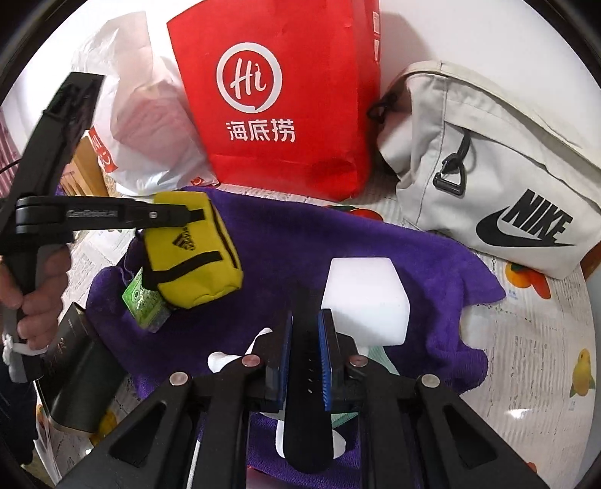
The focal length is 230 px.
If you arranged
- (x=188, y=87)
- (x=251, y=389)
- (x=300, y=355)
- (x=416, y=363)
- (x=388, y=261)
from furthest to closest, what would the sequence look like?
(x=188, y=87), (x=388, y=261), (x=416, y=363), (x=300, y=355), (x=251, y=389)

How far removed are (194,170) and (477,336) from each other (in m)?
0.425

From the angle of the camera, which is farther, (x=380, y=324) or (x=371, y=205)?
(x=371, y=205)

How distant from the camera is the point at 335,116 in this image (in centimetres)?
19.9

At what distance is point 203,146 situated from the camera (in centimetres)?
32.9

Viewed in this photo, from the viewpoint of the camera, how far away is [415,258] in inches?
7.43

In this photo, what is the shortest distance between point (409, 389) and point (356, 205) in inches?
9.63

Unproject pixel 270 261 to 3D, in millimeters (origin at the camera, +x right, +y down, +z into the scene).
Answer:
(-30, 16, 228)

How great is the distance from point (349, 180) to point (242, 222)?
0.422 feet

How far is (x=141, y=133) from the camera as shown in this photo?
0.826 feet

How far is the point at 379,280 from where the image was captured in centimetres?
14.0

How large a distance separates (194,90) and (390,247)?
296mm

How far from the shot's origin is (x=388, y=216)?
263mm

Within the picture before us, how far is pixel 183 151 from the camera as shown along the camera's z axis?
0.310m

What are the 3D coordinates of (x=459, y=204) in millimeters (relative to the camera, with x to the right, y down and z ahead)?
(152, -40, 185)

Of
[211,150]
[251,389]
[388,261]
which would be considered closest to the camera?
[251,389]

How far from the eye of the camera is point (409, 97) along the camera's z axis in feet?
0.608

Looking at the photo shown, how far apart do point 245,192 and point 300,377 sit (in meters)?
0.277

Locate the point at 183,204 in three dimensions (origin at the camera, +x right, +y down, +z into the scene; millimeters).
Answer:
(-103, -36, 186)

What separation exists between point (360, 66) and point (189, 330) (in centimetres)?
28.6

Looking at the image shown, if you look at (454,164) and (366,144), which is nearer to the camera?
(454,164)

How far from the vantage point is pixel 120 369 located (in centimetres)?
14.9

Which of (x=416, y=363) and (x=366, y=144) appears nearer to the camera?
(x=416, y=363)
